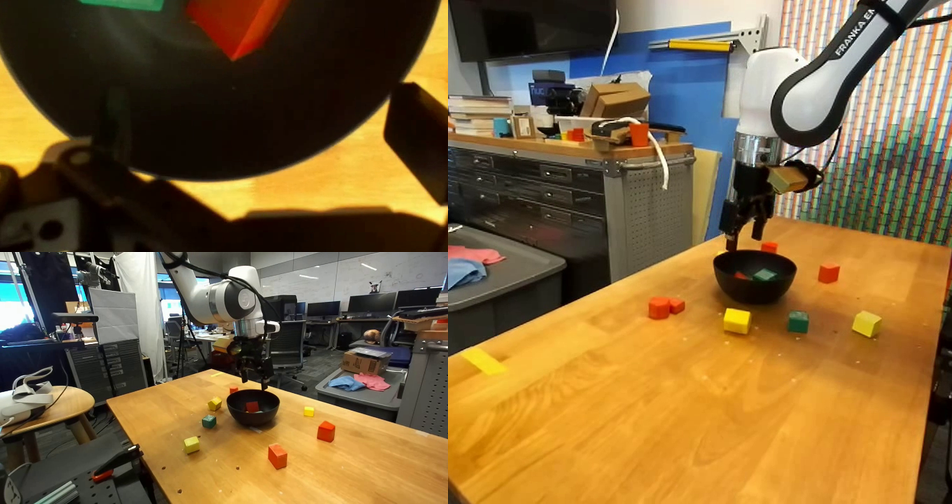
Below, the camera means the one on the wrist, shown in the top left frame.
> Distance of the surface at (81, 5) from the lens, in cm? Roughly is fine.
22 cm
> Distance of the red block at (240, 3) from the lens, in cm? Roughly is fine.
21 cm
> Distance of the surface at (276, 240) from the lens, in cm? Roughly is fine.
9 cm
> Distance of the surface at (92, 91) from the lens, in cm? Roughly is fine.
22 cm
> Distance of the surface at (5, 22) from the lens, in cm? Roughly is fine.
17 cm
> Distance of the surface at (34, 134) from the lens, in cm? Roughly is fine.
27 cm
